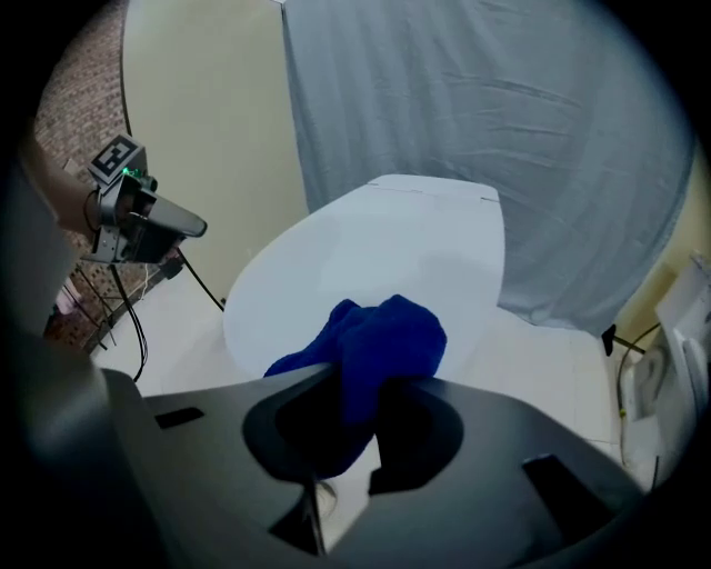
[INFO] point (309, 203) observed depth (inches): 43
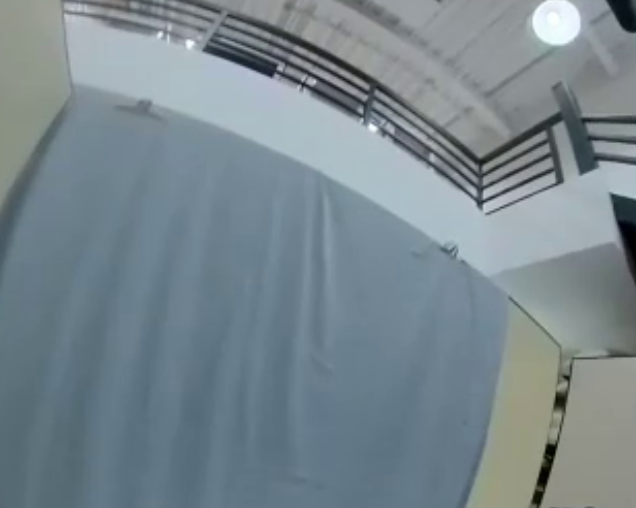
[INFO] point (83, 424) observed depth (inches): 21
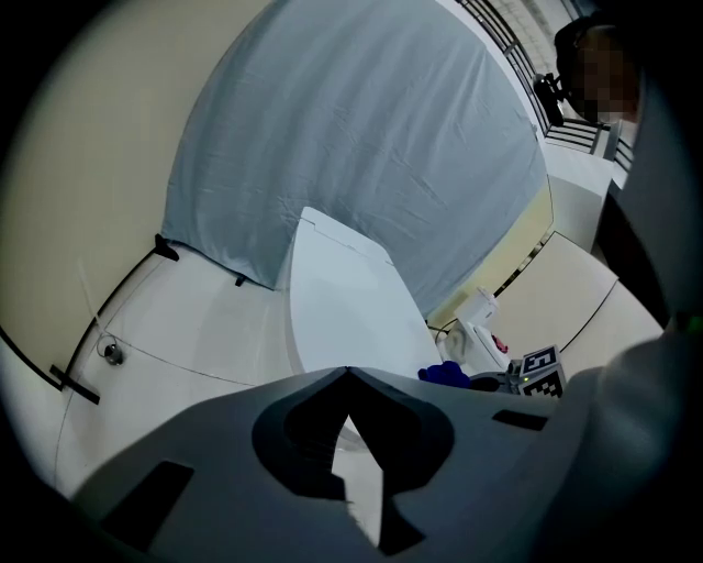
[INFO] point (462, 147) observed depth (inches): 24
